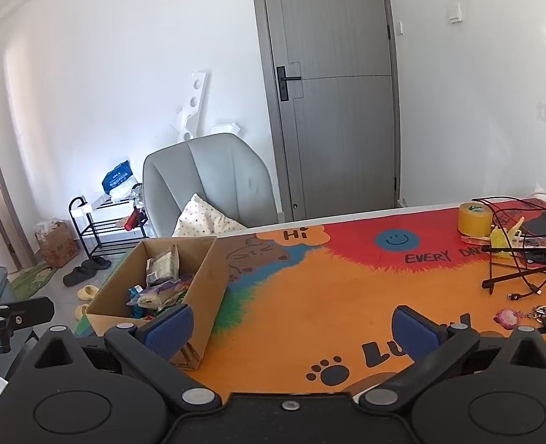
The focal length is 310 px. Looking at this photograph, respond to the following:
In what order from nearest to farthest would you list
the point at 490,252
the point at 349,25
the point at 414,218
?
the point at 490,252
the point at 414,218
the point at 349,25

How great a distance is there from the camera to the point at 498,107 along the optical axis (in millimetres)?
854

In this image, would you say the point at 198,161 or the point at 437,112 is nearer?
the point at 198,161

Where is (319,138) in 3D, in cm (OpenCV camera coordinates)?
(30.7, -56.6, 204.6)

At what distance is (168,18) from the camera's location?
1670mm

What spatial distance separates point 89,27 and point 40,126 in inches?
35.73

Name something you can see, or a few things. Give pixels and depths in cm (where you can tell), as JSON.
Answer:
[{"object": "yellow tape roll", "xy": [474, 218], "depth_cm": 55.1}, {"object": "cartoon mat", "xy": [323, 290], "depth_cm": 50.9}, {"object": "black wire rack", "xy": [532, 244]}]

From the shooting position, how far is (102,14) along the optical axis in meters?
1.614

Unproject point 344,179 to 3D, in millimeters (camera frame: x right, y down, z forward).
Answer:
(511, -303, 2174)

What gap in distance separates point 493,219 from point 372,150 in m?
1.575

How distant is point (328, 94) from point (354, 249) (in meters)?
1.594

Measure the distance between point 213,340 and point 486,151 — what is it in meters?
1.180

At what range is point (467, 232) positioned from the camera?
0.570 metres

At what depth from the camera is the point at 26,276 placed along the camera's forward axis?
7.144ft

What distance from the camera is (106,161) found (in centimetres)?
211.9

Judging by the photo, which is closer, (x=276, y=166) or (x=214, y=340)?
(x=214, y=340)

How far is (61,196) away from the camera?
2249 mm

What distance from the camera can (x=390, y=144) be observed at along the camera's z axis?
2.042 meters
